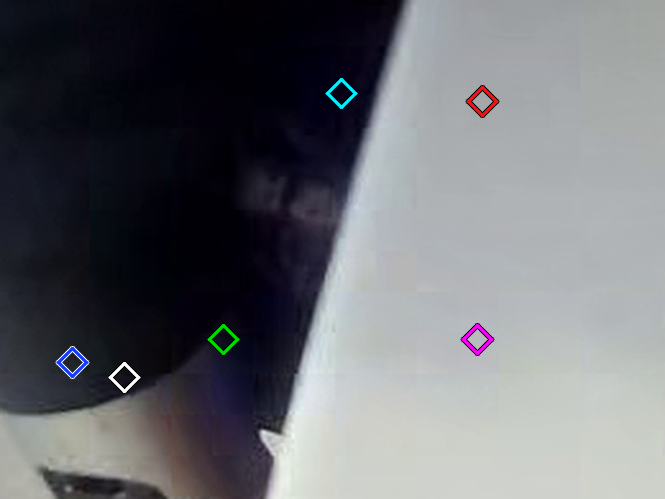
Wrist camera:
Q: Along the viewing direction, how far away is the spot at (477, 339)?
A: Its depth is about 2.1 inches.
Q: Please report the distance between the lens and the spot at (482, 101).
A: Approximately 2.1 inches.
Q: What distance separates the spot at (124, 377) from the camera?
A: Depth: 3.0 inches.
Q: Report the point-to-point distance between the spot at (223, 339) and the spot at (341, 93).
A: About 1.1 inches apart.
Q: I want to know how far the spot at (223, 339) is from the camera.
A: The depth is 3.1 inches.
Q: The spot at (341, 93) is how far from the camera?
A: Roughly 3.0 inches from the viewpoint.
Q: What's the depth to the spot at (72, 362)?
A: Estimated at 2.8 inches.
